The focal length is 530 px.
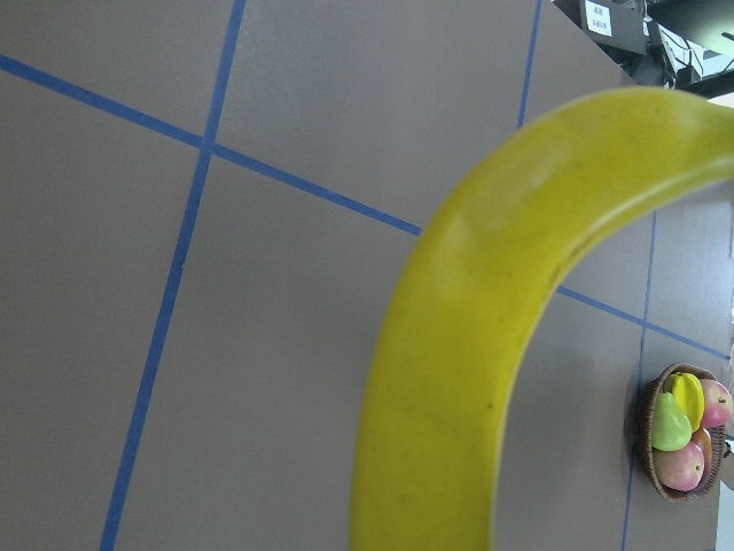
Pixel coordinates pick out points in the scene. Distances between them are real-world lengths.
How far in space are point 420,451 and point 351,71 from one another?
496mm

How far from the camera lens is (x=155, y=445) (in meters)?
0.418

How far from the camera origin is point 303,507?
0.498 m

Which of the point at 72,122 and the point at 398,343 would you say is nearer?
the point at 398,343

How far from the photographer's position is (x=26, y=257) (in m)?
0.368

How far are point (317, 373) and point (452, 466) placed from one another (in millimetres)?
408

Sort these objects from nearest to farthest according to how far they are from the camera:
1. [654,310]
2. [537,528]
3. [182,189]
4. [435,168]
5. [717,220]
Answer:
1. [182,189]
2. [435,168]
3. [537,528]
4. [654,310]
5. [717,220]

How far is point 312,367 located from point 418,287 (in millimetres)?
401

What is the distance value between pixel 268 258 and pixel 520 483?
1.513ft

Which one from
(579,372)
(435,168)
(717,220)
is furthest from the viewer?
(717,220)

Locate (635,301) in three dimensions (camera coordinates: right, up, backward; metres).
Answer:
(0.454, -0.040, -0.898)

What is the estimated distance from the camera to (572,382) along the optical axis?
77.7 centimetres

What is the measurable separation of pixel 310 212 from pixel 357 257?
69 millimetres

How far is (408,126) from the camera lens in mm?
587

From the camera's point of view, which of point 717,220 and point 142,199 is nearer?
point 142,199

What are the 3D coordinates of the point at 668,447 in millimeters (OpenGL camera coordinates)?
(481, -270, -848)

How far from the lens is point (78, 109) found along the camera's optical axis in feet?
1.275

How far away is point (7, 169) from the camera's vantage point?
36.2 centimetres

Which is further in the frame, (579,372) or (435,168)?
(579,372)

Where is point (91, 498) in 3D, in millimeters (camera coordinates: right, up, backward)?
(-202, -162, -389)

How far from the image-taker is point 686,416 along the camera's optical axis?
0.853 meters

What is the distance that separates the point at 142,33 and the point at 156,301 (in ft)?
0.690

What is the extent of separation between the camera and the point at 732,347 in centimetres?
115.2
